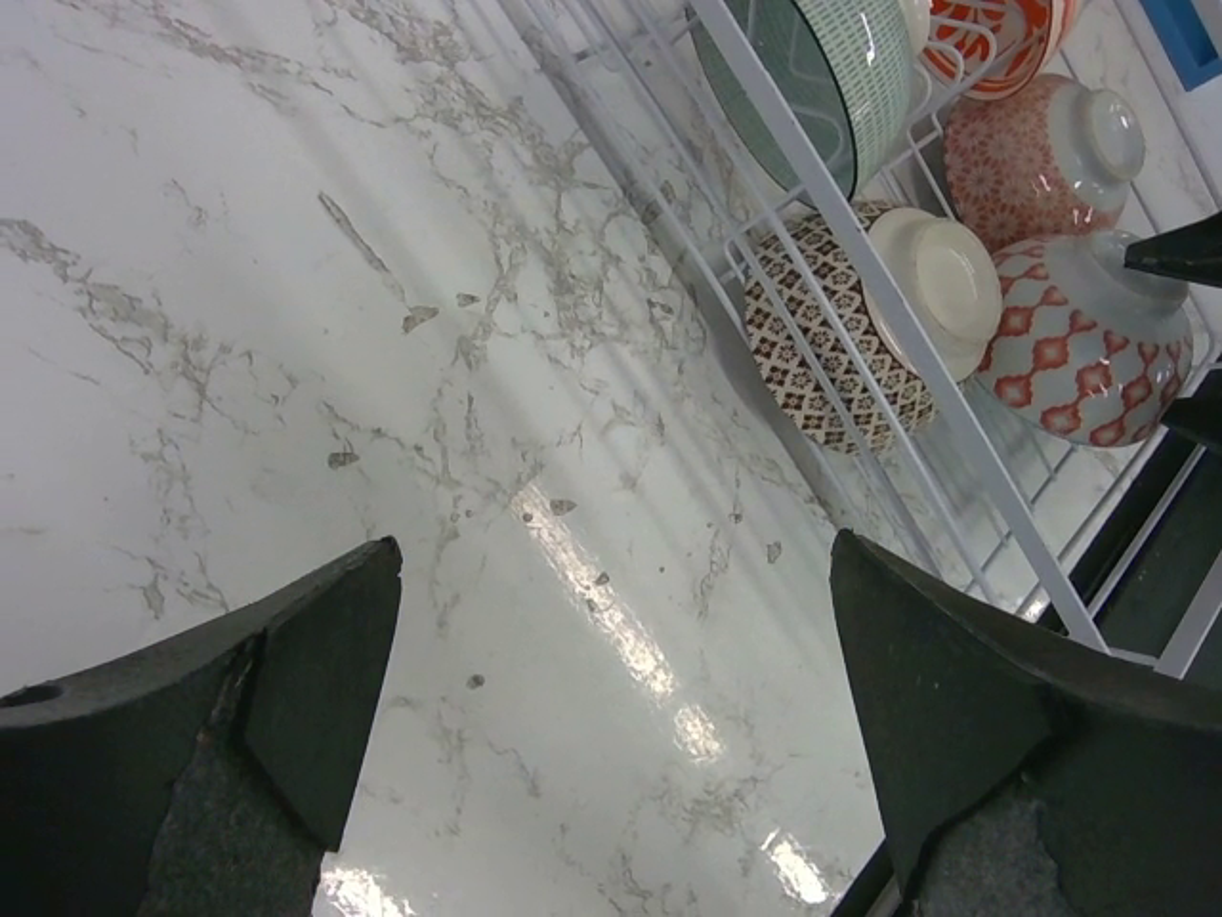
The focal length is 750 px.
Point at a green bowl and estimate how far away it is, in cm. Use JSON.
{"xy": [837, 58], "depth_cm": 23.7}
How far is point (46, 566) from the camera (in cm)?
22.4
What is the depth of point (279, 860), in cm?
9.7
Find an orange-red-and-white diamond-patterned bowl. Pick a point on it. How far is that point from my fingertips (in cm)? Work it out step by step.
Where the fingertips would meet: pixel (614, 555), depth ≈ 14.9 cm
Orange-red-and-white diamond-patterned bowl: pixel (1089, 358), depth ≈ 31.9 cm
Forward = object depth - fingertip depth = 31.9 - 14.9 = 17.0 cm
Right of the fingertips ≈ 20.3 cm
Down from the fingertips ≈ -6.3 cm
Total distance = sqrt(forward^2 + right^2 + down^2) = sqrt(17.0^2 + 20.3^2 + (-6.3)^2) = 27.2 cm
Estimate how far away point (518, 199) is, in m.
0.312
